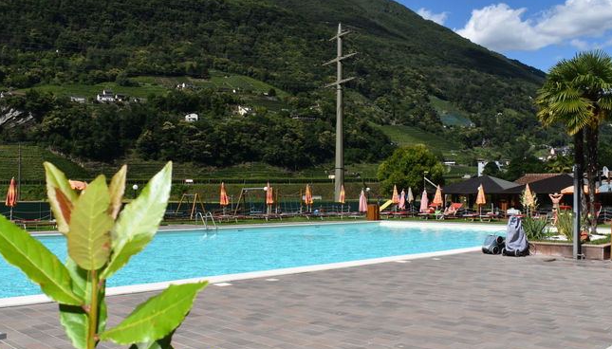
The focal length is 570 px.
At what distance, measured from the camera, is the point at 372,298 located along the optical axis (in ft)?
26.1

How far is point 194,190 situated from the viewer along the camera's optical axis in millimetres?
79887

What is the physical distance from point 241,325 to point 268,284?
2846 millimetres

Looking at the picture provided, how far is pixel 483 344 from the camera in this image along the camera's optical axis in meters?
5.46

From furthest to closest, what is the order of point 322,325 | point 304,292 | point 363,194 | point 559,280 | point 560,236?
point 363,194, point 560,236, point 559,280, point 304,292, point 322,325

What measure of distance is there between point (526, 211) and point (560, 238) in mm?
14170

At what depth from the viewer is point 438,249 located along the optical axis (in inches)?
706

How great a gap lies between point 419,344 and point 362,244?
14578 mm

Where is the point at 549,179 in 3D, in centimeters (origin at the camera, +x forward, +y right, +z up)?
(3559, 1519, -33)

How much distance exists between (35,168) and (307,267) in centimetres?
7164

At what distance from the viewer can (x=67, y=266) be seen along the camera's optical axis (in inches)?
23.1

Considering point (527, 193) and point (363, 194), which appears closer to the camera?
point (527, 193)

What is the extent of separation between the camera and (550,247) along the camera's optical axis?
14.0m

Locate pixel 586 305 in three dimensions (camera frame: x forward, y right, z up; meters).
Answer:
(7.48, 3.70, -1.73)

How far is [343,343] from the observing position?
548 centimetres

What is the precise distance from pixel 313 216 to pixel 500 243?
1759 cm

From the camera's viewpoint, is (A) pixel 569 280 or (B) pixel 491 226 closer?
(A) pixel 569 280

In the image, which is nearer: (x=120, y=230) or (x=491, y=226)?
(x=120, y=230)

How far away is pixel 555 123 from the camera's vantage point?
54.5ft

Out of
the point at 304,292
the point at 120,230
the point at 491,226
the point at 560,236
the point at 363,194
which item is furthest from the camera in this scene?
the point at 363,194

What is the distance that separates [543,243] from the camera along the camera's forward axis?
1413 cm

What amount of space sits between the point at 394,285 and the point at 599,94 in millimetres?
10507

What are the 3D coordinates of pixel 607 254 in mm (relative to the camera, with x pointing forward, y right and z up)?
(13213, 7000, -1862)
